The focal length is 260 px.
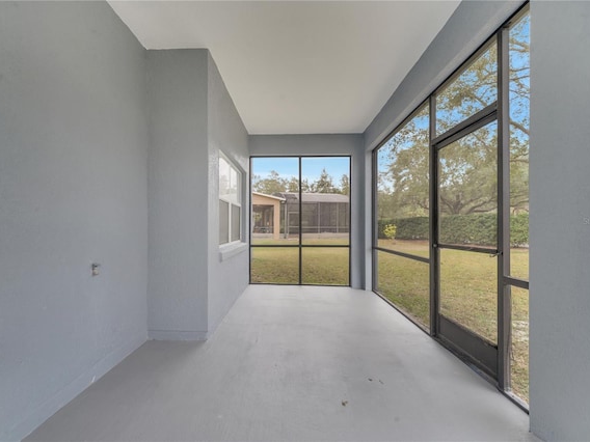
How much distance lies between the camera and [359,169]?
4.92m

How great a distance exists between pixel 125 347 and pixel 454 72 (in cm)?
386

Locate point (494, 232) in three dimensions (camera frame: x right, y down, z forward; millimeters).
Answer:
(1518, 92, 2002)

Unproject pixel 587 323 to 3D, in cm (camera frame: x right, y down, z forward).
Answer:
(134, 47, 122)

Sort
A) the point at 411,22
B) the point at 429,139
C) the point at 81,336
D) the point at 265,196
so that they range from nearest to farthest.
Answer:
1. the point at 81,336
2. the point at 411,22
3. the point at 429,139
4. the point at 265,196

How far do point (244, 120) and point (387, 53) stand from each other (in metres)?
2.46

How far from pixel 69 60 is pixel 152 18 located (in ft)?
2.87

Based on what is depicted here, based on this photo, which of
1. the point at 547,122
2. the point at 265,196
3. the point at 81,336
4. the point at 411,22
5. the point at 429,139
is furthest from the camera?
the point at 265,196

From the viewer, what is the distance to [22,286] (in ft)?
4.46

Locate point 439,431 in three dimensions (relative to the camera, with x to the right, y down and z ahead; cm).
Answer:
(82, 120, 149)

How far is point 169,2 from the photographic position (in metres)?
1.98

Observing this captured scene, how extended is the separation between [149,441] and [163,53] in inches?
126

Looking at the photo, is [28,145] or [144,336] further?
[144,336]

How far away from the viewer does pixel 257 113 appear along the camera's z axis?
402 centimetres

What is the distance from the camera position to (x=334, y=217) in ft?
17.1

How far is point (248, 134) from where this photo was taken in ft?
16.2

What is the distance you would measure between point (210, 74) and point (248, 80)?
580 mm

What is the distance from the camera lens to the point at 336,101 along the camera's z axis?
364cm

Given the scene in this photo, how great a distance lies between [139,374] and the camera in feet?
6.47

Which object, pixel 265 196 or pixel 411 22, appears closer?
pixel 411 22

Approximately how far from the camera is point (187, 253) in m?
2.58

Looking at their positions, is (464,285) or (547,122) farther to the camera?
(464,285)

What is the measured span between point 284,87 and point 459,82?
1.91 m
